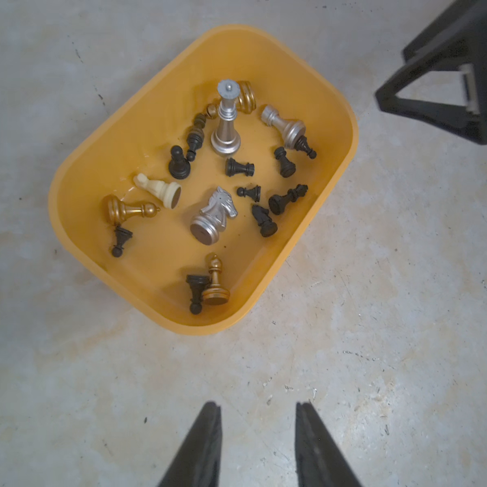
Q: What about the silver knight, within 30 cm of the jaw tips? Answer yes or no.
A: Yes.
